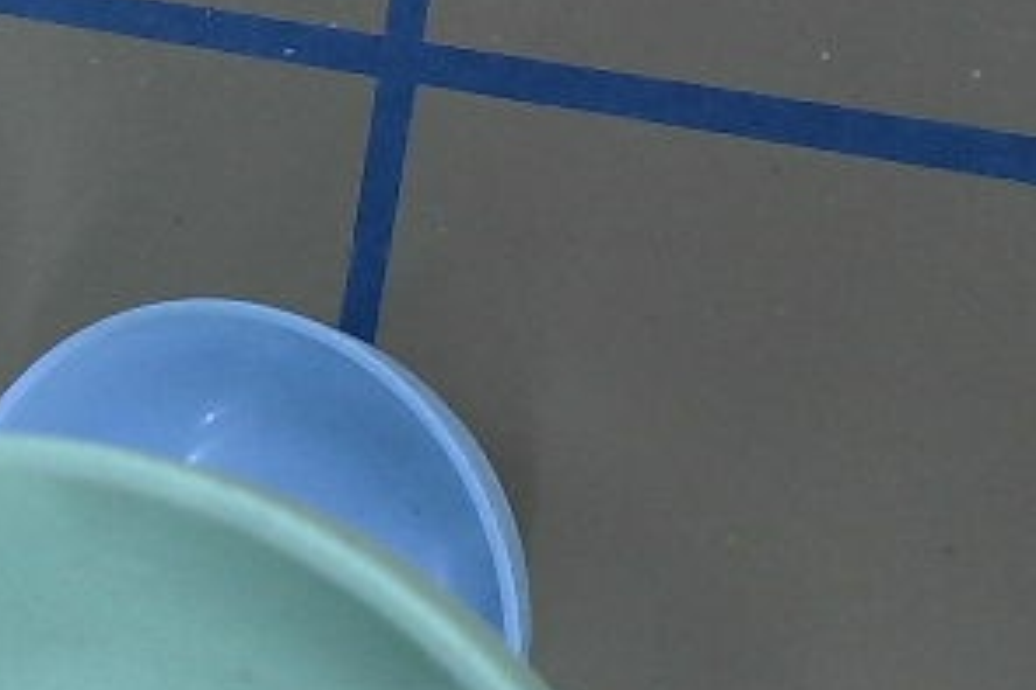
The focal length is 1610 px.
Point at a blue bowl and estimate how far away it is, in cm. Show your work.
Position in the image: (260, 397)
Edges: (66, 339), (517, 530)
Apparent size = √((517 − 66)² + (530 − 339)²) = 490 px
True size ≈ 10.5 cm
Depth = focal length × true size ÷ apparent size = 1610 × 10.5 ÷ 490 = 34.5 cm
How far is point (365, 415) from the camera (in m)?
0.37
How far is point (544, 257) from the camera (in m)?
0.37
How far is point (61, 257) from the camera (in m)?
0.41
